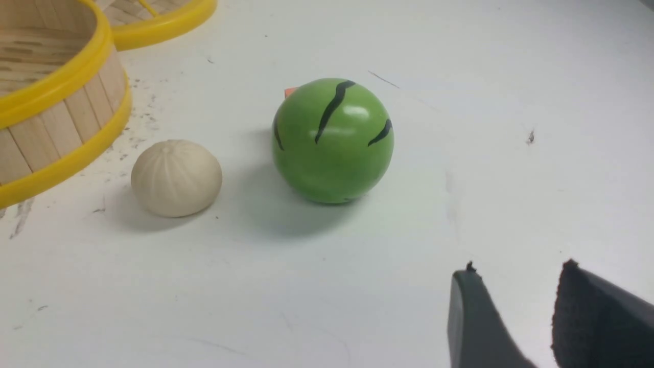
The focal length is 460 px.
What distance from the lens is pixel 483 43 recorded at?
0.469m

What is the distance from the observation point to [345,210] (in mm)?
297

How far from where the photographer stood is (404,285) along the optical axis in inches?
10.06

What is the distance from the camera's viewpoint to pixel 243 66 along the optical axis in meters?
0.429

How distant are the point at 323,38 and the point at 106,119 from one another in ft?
0.758

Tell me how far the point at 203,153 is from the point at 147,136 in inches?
3.54

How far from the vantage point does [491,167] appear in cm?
32.9

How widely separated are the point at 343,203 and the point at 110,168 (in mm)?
164

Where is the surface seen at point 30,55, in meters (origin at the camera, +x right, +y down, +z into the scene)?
(-0.250, -0.111, 0.379)

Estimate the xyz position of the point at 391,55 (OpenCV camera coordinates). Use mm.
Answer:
(53, -132, 447)

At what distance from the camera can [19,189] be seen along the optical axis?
11.51 inches

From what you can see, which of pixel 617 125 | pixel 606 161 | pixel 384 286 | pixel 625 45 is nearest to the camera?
pixel 384 286

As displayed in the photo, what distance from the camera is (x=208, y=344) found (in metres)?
0.228

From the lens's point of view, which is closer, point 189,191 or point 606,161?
point 189,191

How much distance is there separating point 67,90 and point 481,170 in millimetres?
276

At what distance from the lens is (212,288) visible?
0.252 metres

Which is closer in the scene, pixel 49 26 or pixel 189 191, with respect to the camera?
pixel 189 191

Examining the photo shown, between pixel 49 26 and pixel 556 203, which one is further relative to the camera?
pixel 49 26

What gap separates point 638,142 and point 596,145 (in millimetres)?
36

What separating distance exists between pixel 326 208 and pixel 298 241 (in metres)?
0.032

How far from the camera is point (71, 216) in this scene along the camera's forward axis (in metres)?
0.289

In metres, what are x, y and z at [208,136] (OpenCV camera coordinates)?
(-0.097, -0.042, 0.350)

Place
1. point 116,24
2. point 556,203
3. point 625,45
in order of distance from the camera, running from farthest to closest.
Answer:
point 625,45, point 116,24, point 556,203
